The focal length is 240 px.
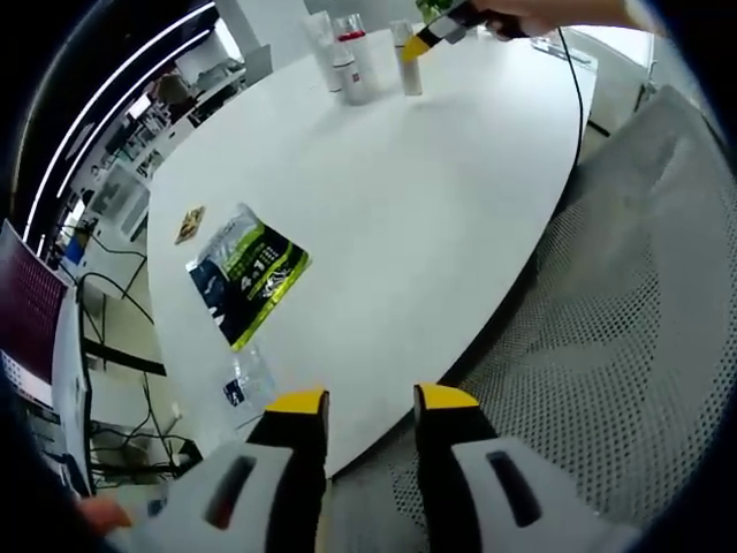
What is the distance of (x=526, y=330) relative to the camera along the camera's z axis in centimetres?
15.4

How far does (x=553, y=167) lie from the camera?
20.1 cm

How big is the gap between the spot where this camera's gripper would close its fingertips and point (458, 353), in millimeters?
70

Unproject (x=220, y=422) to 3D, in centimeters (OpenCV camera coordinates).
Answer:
(-14.6, 14.0, 16.9)

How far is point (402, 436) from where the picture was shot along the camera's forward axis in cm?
14.3

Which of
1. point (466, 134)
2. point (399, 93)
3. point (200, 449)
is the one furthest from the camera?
point (399, 93)

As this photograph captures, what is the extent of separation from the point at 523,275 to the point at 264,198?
297 millimetres

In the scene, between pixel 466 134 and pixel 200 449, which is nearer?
pixel 200 449

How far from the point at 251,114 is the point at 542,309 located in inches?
28.18

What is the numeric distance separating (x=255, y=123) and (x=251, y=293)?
0.446m

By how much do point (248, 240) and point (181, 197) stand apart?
32.3 cm

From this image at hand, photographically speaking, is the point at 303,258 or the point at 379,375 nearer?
the point at 379,375

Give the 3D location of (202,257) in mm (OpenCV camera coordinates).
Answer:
(-222, -25, 260)

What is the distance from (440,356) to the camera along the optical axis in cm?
15.8

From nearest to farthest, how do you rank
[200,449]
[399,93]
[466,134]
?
[200,449] → [466,134] → [399,93]

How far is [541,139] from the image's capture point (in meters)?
0.222

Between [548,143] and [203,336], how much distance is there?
0.477 meters

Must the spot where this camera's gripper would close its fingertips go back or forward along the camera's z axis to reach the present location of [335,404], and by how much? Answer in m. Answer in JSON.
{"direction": "forward", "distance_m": 0.035}

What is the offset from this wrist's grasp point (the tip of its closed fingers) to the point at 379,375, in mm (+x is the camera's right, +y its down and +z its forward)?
(7, 19, 38)

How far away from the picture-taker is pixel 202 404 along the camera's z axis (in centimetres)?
18.0

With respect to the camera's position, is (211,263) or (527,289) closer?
(527,289)

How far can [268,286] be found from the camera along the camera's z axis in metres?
0.214

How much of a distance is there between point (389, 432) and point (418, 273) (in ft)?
0.399

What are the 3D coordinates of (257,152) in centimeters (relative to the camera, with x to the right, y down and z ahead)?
(-19.8, -21.3, 34.5)

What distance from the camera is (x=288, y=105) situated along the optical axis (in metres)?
0.424

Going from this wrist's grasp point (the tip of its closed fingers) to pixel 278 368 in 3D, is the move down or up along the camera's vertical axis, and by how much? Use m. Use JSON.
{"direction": "down", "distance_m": 0.025}

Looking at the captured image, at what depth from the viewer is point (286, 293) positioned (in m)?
0.209
